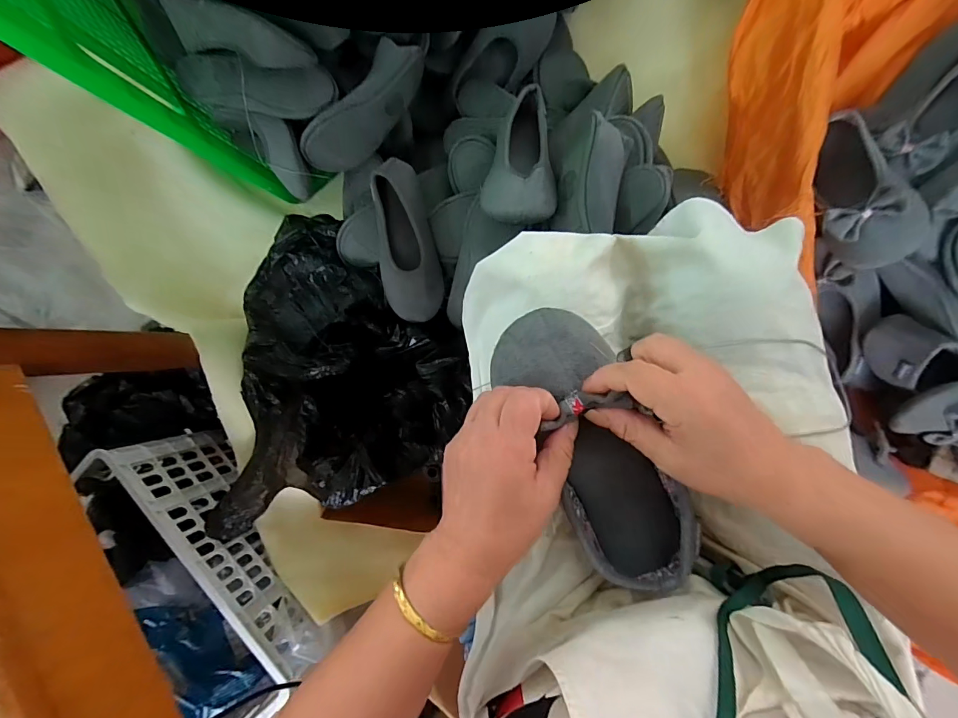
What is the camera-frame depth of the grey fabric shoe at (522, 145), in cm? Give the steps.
Edge pixels: (521, 90), (539, 223)
Real span across the view: about 17.3 cm
Span in the image = sqrt((539 - 521)^2 + (223 - 90)^2) = 134 px
Focal length: about 420 px
Distance = focal length * real span / span in the image = 420 * 17.3 / 134 = 54.2 cm
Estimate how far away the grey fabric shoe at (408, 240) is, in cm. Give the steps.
Edge pixels: (385, 161), (422, 322)
Real span across the view: about 25.0 cm
Span in the image = sqrt((422 - 385)^2 + (322 - 161)^2) = 165 px
Distance = focal length * real span / span in the image = 420 * 25.0 / 165 = 63.6 cm
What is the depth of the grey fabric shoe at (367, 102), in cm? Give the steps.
Edge pixels: (420, 46), (316, 169)
Real span across the view: about 24.9 cm
Span in the image = sqrt((420 - 316)^2 + (169 - 46)^2) = 161 px
Distance = focal length * real span / span in the image = 420 * 24.9 / 161 = 65.0 cm
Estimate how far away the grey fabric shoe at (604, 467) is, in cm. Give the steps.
Edge pixels: (523, 315), (676, 588)
Real span across the view: about 23.1 cm
Span in the image = sqrt((676 - 523)^2 + (588 - 315)^2) = 313 px
Distance = focal length * real span / span in the image = 420 * 23.1 / 313 = 31.0 cm
